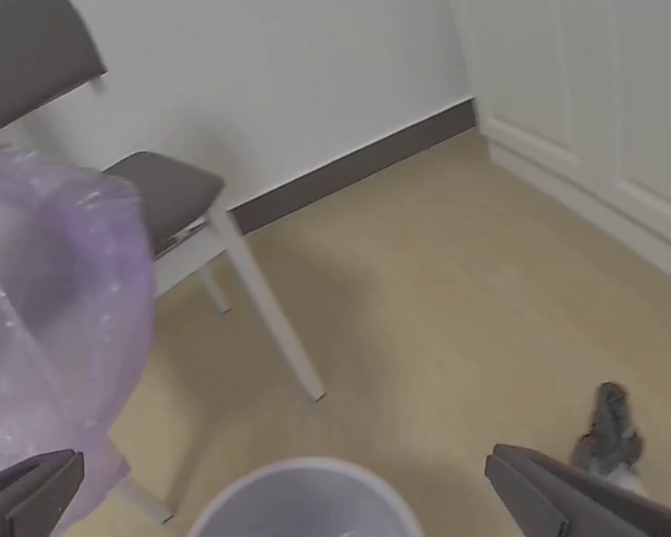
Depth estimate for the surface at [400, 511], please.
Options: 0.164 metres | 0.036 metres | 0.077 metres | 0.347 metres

0.347 metres

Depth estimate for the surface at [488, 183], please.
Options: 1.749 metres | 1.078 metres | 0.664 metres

1.078 metres

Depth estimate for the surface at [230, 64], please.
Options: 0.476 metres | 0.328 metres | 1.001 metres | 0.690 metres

1.001 metres

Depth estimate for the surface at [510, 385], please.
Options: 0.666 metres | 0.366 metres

0.666 metres

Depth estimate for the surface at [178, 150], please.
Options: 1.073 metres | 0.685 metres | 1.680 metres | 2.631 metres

1.073 metres

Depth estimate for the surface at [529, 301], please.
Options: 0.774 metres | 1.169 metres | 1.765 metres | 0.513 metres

0.774 metres

